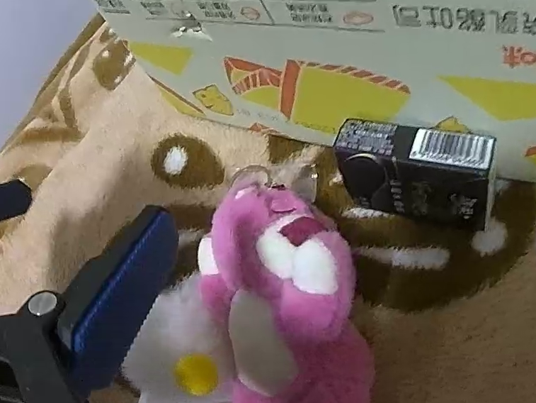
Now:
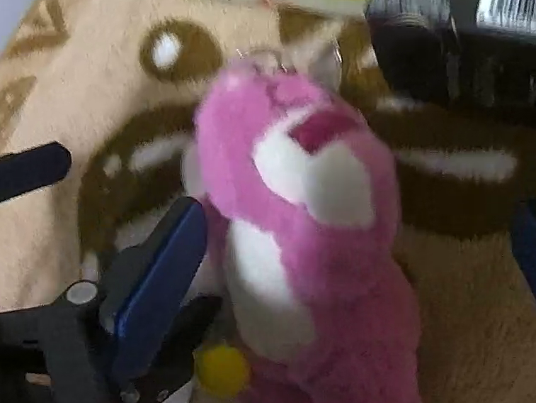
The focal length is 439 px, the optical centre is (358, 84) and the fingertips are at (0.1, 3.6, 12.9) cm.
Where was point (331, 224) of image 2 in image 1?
[306, 290]
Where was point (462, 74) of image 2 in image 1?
[403, 193]
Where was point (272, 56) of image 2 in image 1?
[264, 172]
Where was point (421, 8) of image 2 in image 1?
[372, 147]
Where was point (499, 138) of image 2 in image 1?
[435, 237]
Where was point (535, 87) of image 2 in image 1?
[456, 201]
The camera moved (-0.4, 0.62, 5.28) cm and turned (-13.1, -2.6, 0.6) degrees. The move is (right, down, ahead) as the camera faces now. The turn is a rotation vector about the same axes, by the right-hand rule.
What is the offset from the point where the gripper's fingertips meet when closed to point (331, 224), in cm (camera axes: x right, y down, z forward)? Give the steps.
Match in image 1: (306, 290)
Lens distortion: too large to triangulate
Depth ≈ 9.0 cm
Right of the camera = (x − centre x) × depth ÷ focal length = (331 − 358) × 9.0 ÷ 439 = -0.6 cm
Down from the camera = (y − centre y) × depth ÷ focal length = (224 − 84) × 9.0 ÷ 439 = 2.9 cm
Offset = (right, down, depth) − fingertips = (-0.6, 2.9, 9.0) − (0.1, 3.6, 12.9) = (-0.7, -0.7, -3.9) cm
Would closing now pinch that exact spot? maybe
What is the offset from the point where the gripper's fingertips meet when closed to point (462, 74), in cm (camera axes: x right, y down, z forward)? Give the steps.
Match in image 1: (403, 193)
Lens distortion: small
Corrected for the turn = (403, 193) rotated by (13.1, 2.6, -0.6) degrees = (422, 90)
Parallax in x = 422 − 462 = -40 px
Pixels from centre = 422 − 358 = 64 px
Depth = (focal length × move right − pixels from centre × move ahead) ÷ parallax = (439 × (-0.4) − 64 × 5.28) ÷ (-40) = (-175.6 − 337.92) ÷ (-40) = -513.52 ÷ (-40) = 12.8 cm
Right of the camera = (x − centre x) × depth ÷ focal length = (462 − 358) × 12.8 ÷ 439 = 3.0 cm
Down from the camera = (y − centre y) × depth ÷ focal length = (74 − 84) × 12.8 ÷ 439 = -0.3 cm
Offset = (right, down, depth) − fingertips = (3.0, -0.3, 12.8) − (0.1, 3.6, 12.9) = (2.9, -3.9, -0.1) cm
Would closing now pinch that exact spot? no
